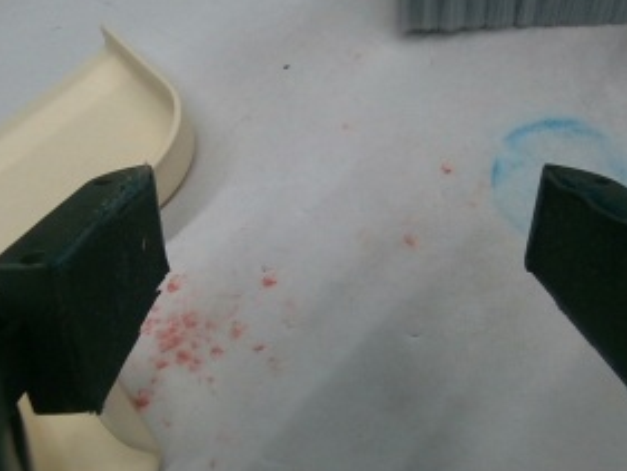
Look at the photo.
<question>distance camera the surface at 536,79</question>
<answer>Approximately 17.1 cm</answer>
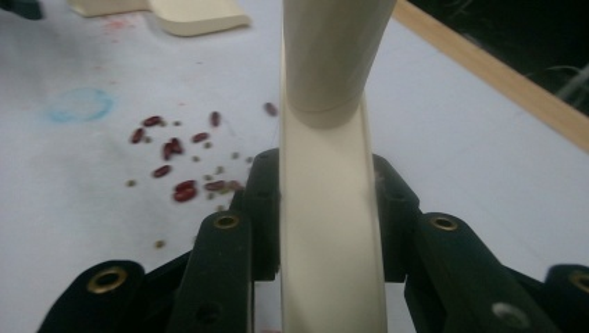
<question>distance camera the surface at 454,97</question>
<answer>Approximately 32.7 cm</answer>
